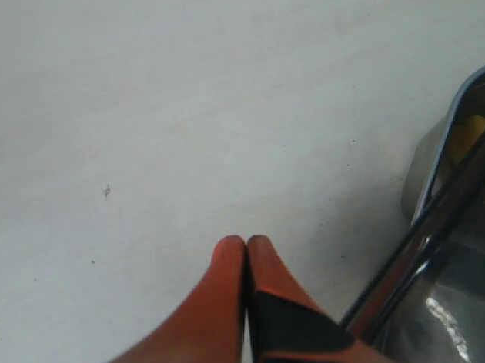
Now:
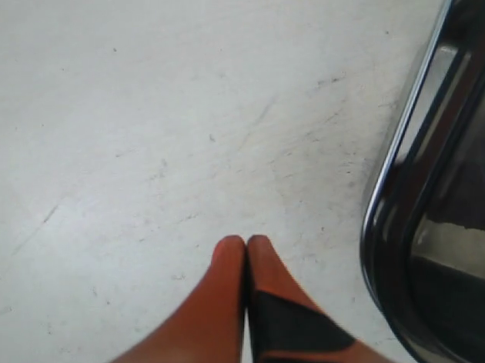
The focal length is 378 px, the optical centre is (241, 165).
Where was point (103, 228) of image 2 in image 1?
out of view
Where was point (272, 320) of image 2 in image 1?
on the gripper
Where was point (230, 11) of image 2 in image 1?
[207, 233]
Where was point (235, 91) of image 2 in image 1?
hidden
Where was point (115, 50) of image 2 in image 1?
[94, 264]
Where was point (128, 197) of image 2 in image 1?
out of view
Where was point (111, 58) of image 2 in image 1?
[88, 272]
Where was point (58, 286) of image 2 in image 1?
out of view
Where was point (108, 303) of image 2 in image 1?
out of view
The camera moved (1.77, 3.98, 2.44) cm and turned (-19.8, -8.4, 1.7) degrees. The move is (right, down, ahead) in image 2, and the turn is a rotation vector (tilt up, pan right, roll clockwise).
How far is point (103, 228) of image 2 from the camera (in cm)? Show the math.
In image 1: out of view, so can't triangulate
Depth ≈ 20.4 cm
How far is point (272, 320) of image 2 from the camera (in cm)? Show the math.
In image 1: it moves with the camera, so can't triangulate
Depth ≈ 7.2 cm
